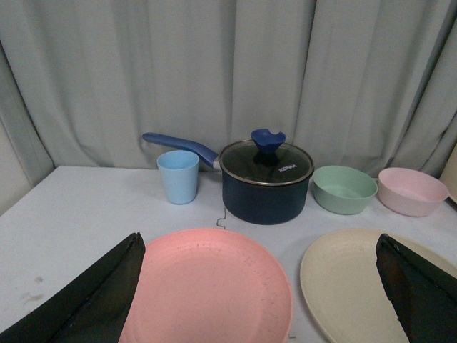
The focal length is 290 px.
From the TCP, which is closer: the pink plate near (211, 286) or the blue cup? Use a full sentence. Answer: Weighing the pink plate near (211, 286) against the blue cup, the one closer to the hand is the pink plate.
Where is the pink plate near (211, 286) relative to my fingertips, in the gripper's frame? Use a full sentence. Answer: The hand-frame displacement from the fingertips to the pink plate near (211, 286) is 31 mm to the left, 255 mm down and 183 mm forward.
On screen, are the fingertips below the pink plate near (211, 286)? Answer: No.
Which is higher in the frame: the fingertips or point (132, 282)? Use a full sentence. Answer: In the frame, the fingertips appear higher than point (132, 282).
